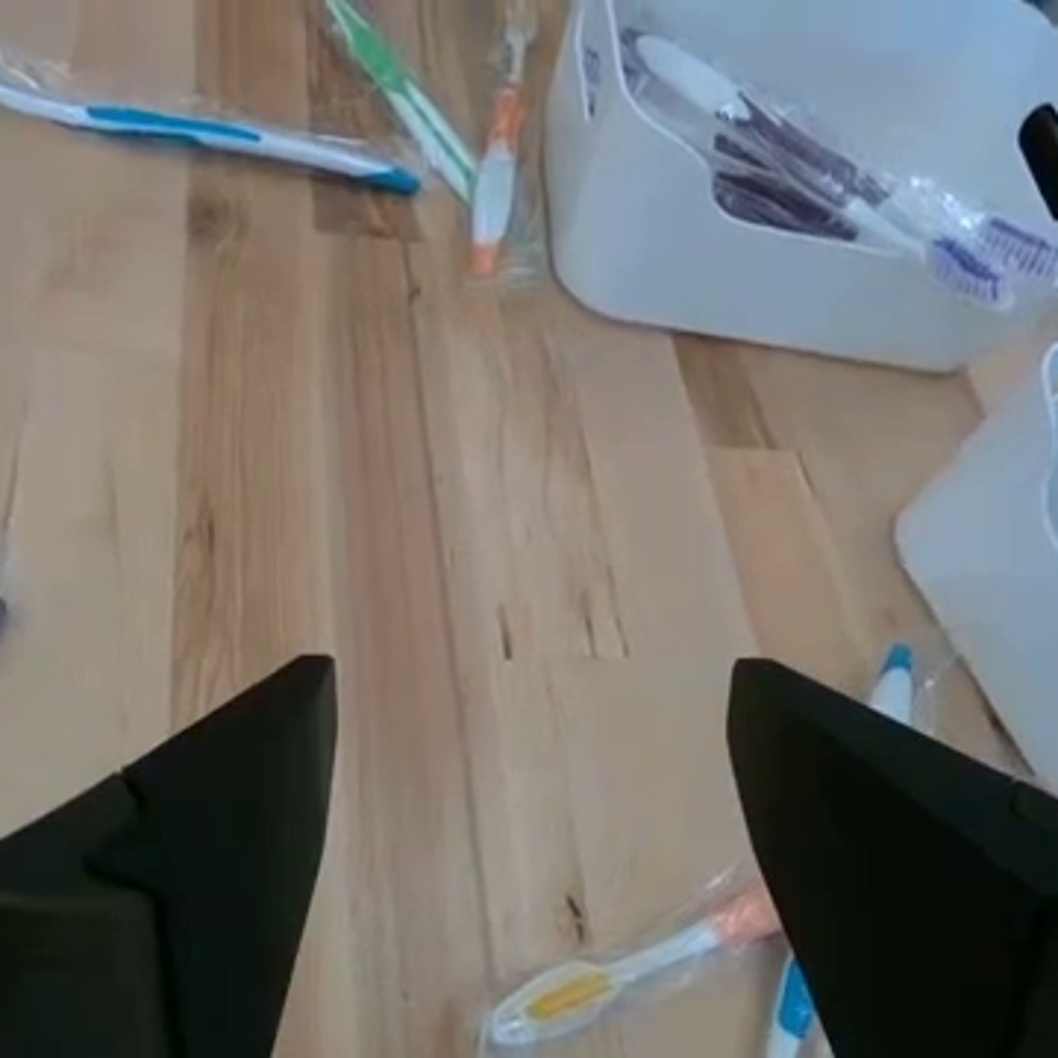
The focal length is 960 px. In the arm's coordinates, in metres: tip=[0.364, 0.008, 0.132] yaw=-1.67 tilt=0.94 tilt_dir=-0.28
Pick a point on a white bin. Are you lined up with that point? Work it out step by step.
White bin: pixel (924, 74)
Spot straight below the gripper: (345, 920)
Error right in the picture ≈ 0.216 m
Error up in the picture ≈ 0.331 m
Picture right, in the arm's axes = (cos(yaw), sin(yaw)) = (cos(-1.67), sin(-1.67)) = (-0.099, -0.995)
Picture up, in the arm's axes = (-sin(yaw), cos(yaw)) = (0.995, -0.099)
Move = error right × picture right + error up × picture up = 0.216 × (-0.099, -0.995) + 0.331 × (0.995, -0.099) = (0.308, -0.248) m
Target = tip + move = (0.364, 0.008) + (0.308, -0.248) = (0.672, -0.240) m
Distance to move = √(0.308² + (-0.248)²) = 0.395 m
Lined up (within 0.02 m)? 0.395 ≥ 0.02, so no
